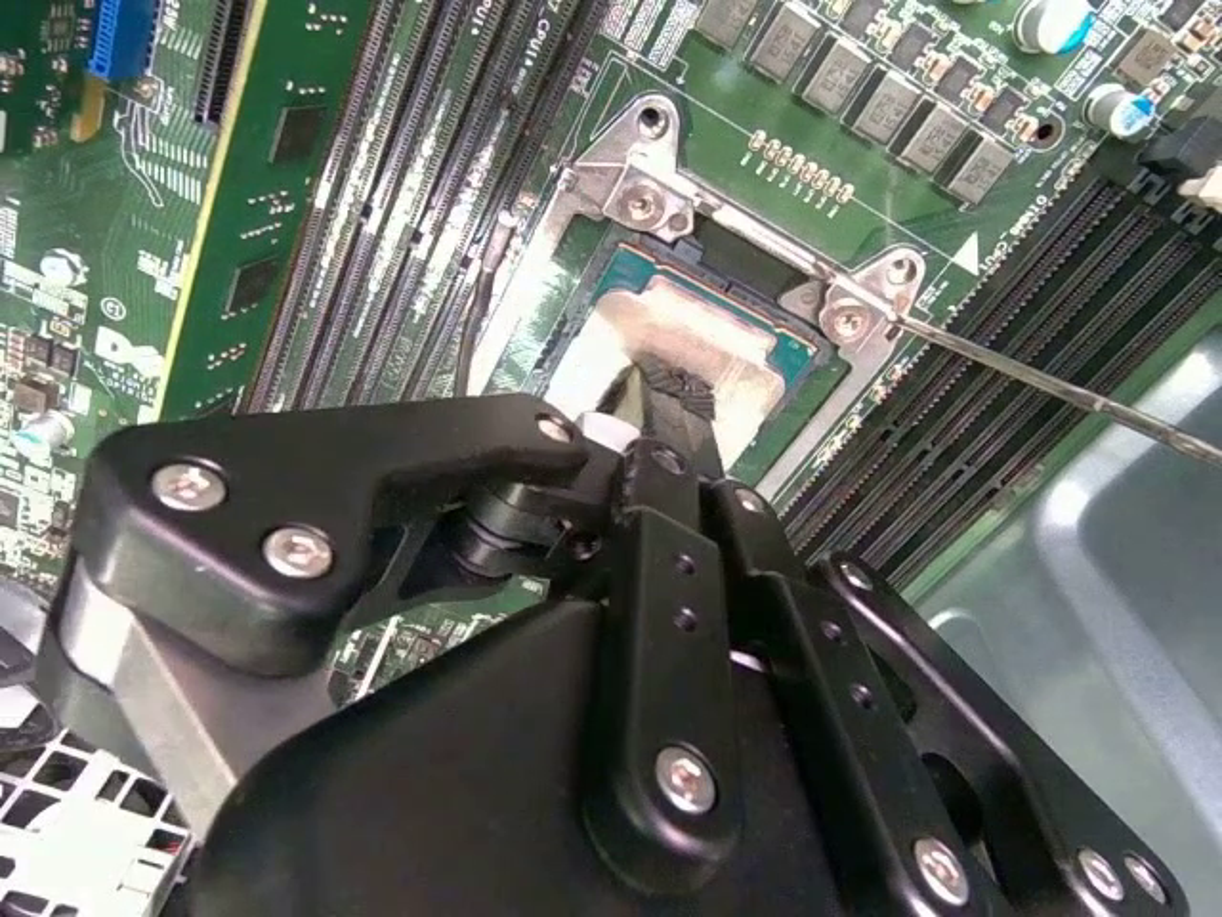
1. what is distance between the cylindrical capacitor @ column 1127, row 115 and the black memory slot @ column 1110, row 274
About 31 mm
